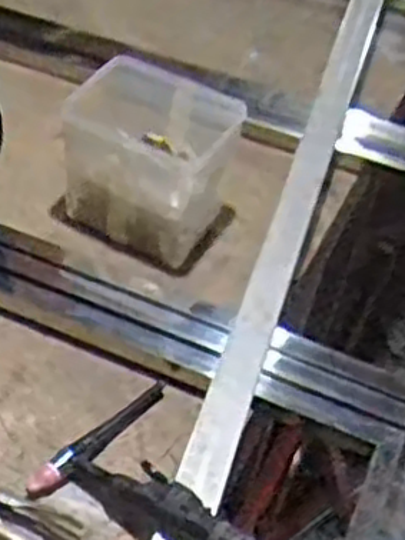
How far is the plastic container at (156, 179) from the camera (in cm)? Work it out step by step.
Opposite edges: (61, 124), (221, 193)
True span ≈ 18.2 cm
Span in the image = sqrt((221 - 61)^2 + (193 - 124)^2) = 174 px
Focal length ≈ 930 px
Distance from the camera = focal length * true span / span in the image = 930 * 18.2 / 174 = 97.3 cm
